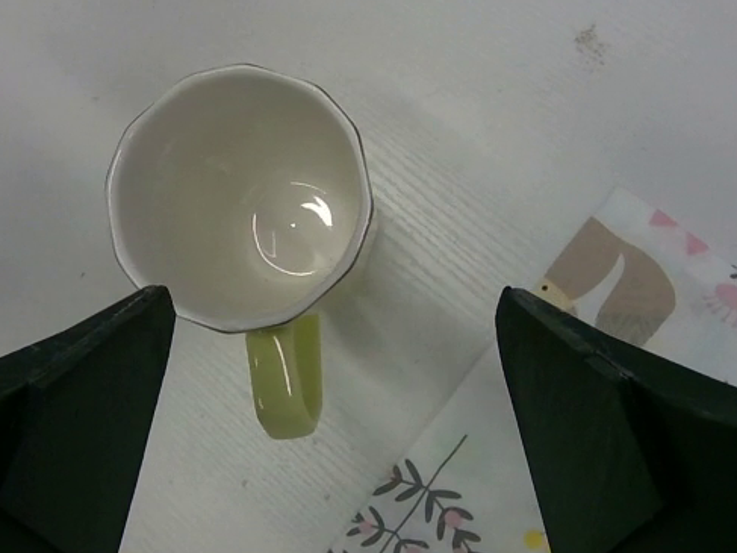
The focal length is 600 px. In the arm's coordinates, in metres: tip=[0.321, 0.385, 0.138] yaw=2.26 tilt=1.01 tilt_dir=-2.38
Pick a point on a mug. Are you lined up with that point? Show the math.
Mug: pixel (212, 191)
Going straight down, the gripper lands at: (370, 302)
Error right in the image ≈ -0.055 m
Error up in the image ≈ 0.042 m
Image right, in the arm's axes = (cos(yaw), sin(yaw)) = (cos(2.26), sin(2.26)) = (-0.636, 0.772)
Image up, in the arm's axes = (-sin(yaw), cos(yaw)) = (-0.772, -0.636)
Move = error right · image right + error up · image up = -0.055 · (-0.636, 0.772) + 0.042 · (-0.772, -0.636) = (0.003, -0.069) m
New position = tip + move = (0.321, 0.385) + (0.003, -0.069) = (0.324, 0.316) m
Length of the move = √(0.003² + (-0.069)²) = 0.069 m
Lined up (within 0.02 m)? 0.069 ≥ 0.02, so no
